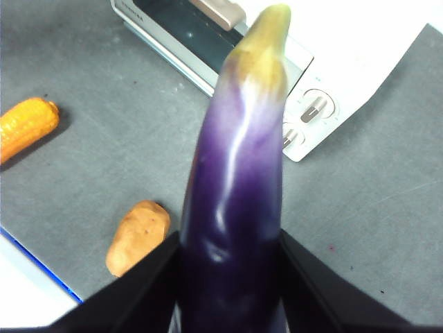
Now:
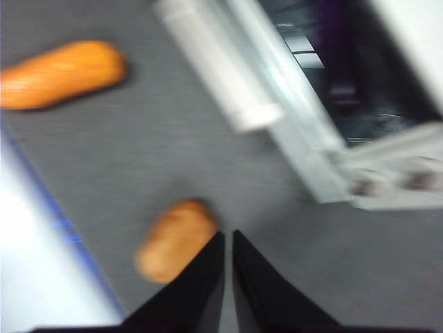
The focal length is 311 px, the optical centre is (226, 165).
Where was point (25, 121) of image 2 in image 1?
out of view
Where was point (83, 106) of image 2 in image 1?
[31, 156]
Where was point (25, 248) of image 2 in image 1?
[9, 288]
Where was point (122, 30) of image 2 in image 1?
[49, 86]
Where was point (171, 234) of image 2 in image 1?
[126, 232]
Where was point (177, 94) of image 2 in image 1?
[110, 121]
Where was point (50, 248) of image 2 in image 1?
[31, 281]
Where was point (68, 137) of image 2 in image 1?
[24, 184]
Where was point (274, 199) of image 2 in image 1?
hidden
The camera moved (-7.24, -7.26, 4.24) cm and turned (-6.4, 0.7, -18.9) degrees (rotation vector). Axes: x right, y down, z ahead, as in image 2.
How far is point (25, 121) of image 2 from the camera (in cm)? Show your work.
In image 1: out of view, so can't triangulate
Depth by eye ≈ 33.4 cm
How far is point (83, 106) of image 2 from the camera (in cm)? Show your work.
In image 1: (31, 156)
Lens distortion: small
Without the rotation = (31, 156) rotated by (6.4, -0.7, 18.9) degrees = (41, 56)
Disparity in y = 56 − 106 = -50 px
Pixels from centre = 56 − 165 = -109 px
Depth = (focal length × move down − pixels from centre × move ahead) / disparity = (311 × (-7.26) − (-109) × 4.24) / (-50) = (-2257.86 − (-462.16)) / (-50) = -1795.7 / (-50) = 35.9 cm
